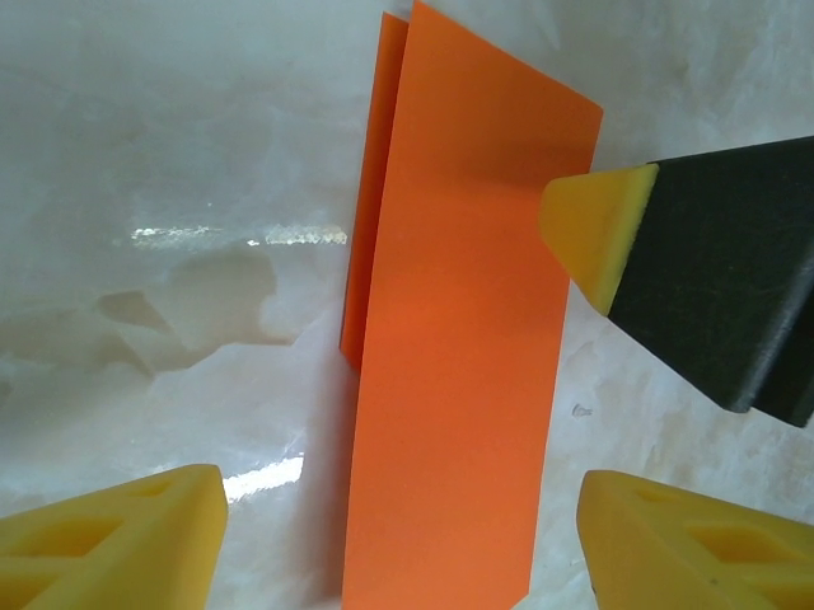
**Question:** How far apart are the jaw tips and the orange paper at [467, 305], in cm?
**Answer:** 8

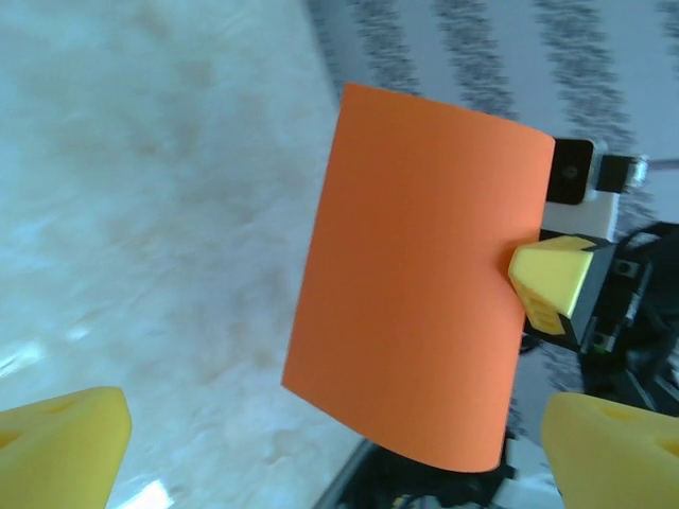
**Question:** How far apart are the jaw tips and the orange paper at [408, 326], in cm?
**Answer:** 10

